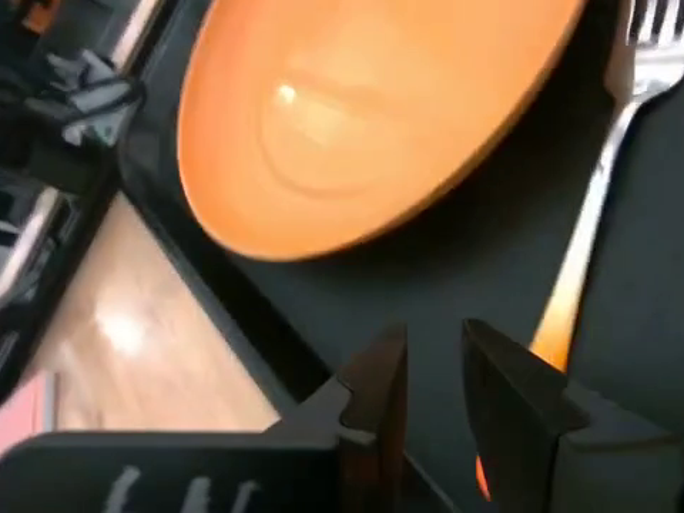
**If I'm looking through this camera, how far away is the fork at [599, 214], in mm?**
138 millimeters.

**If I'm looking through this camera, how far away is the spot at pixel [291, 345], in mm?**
216 millimeters.

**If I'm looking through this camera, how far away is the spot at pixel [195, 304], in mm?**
285 millimeters.

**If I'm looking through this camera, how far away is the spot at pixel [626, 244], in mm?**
134 millimeters.

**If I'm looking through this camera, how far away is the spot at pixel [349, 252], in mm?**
211 millimeters.

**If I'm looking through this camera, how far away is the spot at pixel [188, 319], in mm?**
285 millimeters.

